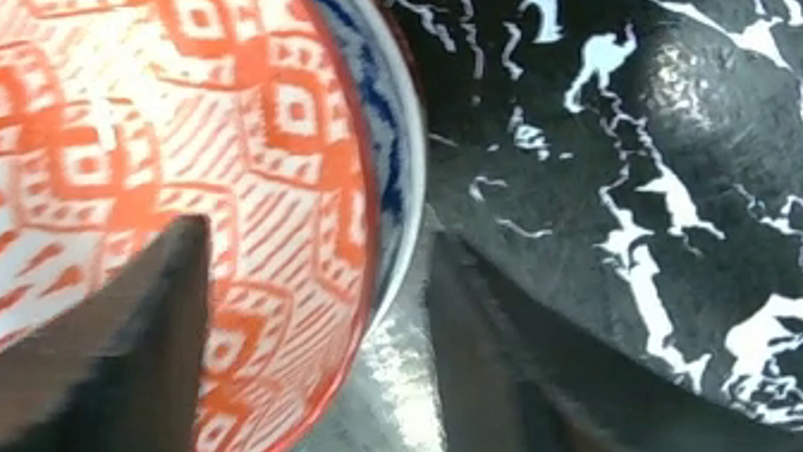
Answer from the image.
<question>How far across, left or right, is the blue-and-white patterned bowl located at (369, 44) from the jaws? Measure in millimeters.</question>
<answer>Right: 10 mm.</answer>
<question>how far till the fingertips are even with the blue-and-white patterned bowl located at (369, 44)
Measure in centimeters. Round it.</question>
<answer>4 cm.</answer>
